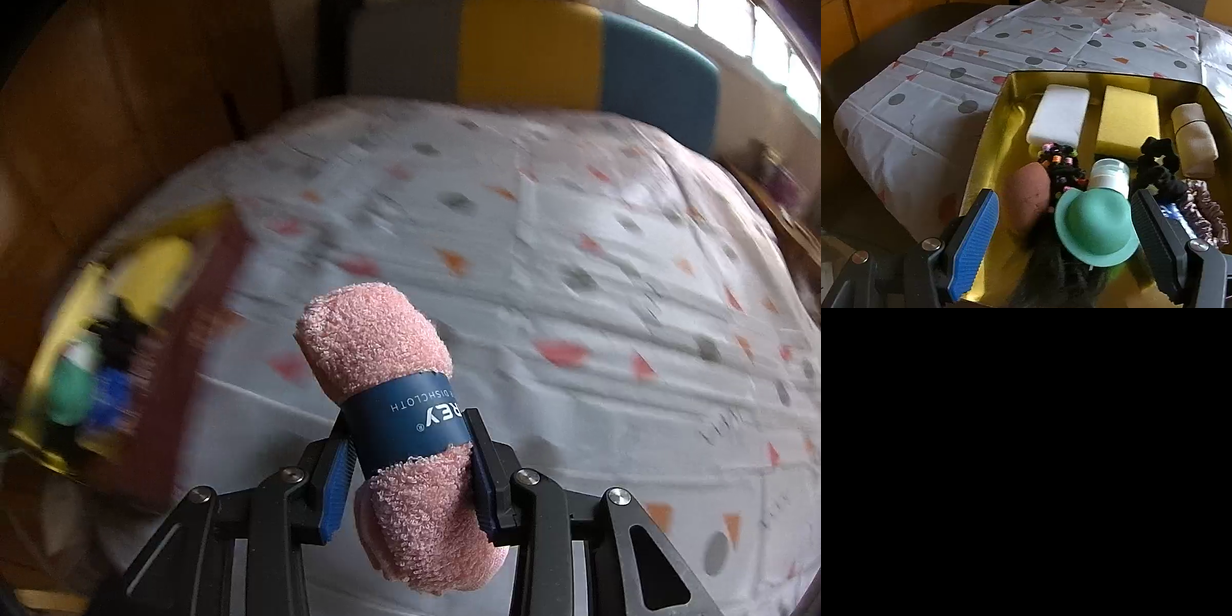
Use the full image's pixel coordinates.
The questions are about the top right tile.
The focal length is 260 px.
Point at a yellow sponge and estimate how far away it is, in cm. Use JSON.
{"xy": [1128, 121], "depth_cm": 29.0}
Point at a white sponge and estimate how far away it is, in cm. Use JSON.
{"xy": [1058, 116], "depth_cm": 30.6}
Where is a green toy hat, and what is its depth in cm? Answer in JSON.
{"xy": [1095, 228], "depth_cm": 17.9}
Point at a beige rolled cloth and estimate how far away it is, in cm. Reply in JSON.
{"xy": [1193, 139], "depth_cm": 27.9}
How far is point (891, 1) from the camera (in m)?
0.616
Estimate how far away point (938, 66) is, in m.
0.431
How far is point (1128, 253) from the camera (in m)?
0.183
